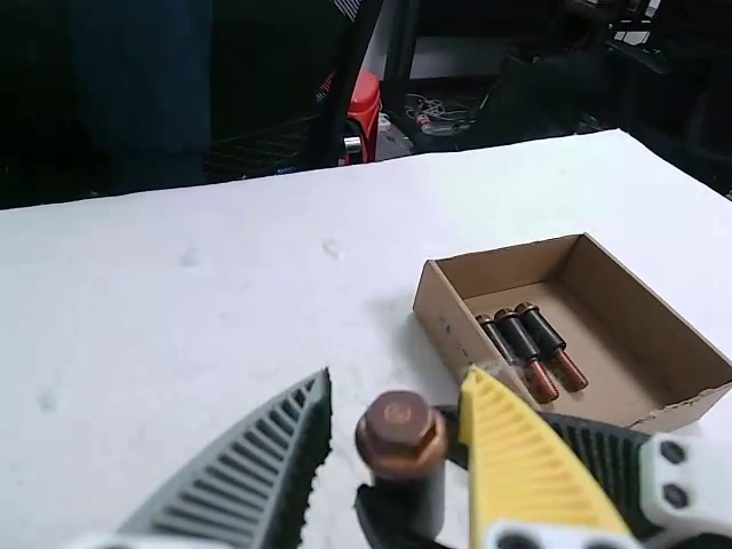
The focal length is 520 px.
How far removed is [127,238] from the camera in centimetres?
42.1

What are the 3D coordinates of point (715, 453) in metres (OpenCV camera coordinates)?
(0.083, 0.042, 0.123)

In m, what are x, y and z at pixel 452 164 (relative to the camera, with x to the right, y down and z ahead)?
(0.093, -0.125, 0.567)

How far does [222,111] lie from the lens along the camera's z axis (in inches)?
26.94

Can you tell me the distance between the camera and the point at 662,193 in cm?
57.4

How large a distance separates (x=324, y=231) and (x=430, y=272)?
0.134 meters

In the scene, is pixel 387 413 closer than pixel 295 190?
Yes

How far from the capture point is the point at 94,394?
31.2cm

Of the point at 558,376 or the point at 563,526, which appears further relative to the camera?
the point at 558,376

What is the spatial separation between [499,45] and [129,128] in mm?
2597

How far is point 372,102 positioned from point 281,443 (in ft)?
5.148

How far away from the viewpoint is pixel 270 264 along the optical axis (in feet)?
1.355

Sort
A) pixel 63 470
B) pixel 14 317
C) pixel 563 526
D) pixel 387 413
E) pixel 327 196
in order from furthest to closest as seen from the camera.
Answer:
pixel 327 196
pixel 14 317
pixel 63 470
pixel 387 413
pixel 563 526

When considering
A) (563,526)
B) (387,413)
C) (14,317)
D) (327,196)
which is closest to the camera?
(563,526)

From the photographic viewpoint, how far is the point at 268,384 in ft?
1.079

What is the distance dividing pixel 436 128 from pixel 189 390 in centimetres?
235.7

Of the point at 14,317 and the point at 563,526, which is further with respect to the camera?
the point at 14,317

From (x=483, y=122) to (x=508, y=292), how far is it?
6.426ft

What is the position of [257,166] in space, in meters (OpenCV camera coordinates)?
(-0.177, -0.179, 0.832)

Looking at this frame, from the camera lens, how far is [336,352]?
0.354 metres

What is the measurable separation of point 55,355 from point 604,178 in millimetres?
555

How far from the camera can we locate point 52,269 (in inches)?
15.25

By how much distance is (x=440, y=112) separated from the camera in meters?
2.619
